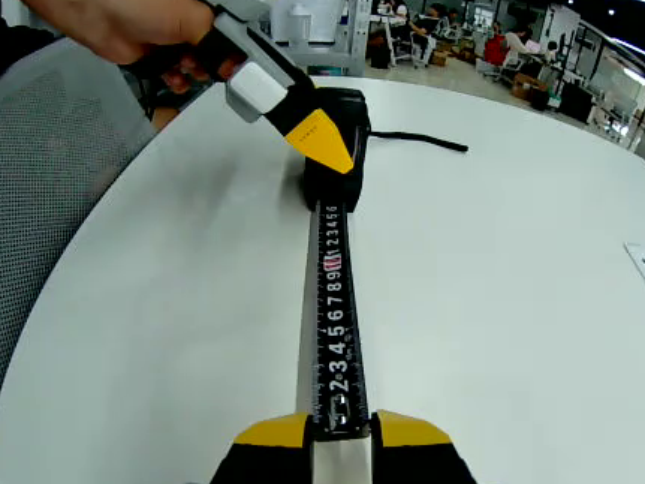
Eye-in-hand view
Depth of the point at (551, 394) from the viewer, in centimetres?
About 13.6 centimetres.
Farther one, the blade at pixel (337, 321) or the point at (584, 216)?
The point at (584, 216) is further.
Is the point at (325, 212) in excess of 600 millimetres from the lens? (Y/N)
N
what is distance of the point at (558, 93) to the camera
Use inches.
About 122.3 inches.
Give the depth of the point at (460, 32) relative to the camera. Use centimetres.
Somewhere near 407.9 centimetres.
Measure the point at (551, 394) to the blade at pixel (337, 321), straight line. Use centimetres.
I get 13.9 centimetres.
